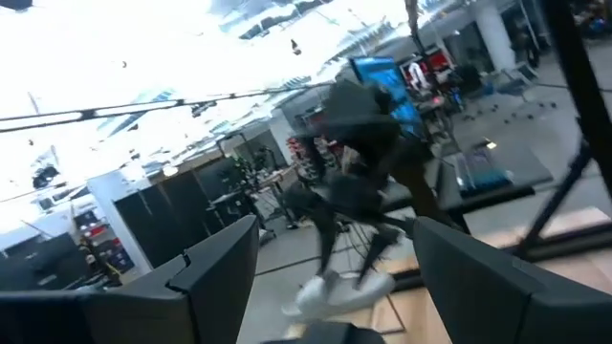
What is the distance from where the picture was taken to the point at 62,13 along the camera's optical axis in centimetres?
270.1

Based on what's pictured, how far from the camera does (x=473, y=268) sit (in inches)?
2.88

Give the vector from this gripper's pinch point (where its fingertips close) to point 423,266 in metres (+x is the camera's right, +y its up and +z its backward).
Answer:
(0.026, -0.010, 0.012)

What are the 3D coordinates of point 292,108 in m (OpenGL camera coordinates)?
(-0.261, 1.042, -4.854)

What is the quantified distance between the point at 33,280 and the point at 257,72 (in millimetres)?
3370

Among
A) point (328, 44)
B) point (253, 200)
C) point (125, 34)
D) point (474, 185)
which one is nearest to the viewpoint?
point (474, 185)

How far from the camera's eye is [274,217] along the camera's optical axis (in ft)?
17.247

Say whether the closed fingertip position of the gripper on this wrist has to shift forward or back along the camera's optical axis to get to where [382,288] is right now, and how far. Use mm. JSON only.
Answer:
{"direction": "forward", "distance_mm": 500}

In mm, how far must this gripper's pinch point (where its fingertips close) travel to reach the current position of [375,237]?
276

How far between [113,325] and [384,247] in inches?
14.21

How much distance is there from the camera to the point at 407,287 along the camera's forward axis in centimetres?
84.4

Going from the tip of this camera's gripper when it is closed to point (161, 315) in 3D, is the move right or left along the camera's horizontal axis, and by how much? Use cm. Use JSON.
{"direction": "left", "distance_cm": 3.3}

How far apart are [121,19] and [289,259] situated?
3202 millimetres

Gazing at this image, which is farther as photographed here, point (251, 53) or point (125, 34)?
point (251, 53)

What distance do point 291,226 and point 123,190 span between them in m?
2.570

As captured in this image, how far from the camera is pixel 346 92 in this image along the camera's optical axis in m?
0.350

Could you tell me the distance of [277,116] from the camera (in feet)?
16.042

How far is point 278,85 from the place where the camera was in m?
4.489

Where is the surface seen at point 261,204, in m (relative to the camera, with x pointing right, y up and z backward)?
(-0.784, -0.498, -5.147)

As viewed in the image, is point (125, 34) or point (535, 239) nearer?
point (535, 239)

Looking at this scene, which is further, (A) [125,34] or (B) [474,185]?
(A) [125,34]

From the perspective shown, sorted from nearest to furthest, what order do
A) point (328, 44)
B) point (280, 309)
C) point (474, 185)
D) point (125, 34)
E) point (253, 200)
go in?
point (474, 185)
point (280, 309)
point (125, 34)
point (328, 44)
point (253, 200)

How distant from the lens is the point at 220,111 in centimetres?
479.5

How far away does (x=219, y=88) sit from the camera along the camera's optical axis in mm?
4508

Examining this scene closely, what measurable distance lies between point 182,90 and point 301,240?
2.782m

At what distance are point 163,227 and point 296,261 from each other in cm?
236.9

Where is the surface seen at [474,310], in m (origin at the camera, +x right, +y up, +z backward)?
(0.040, -0.032, -0.073)
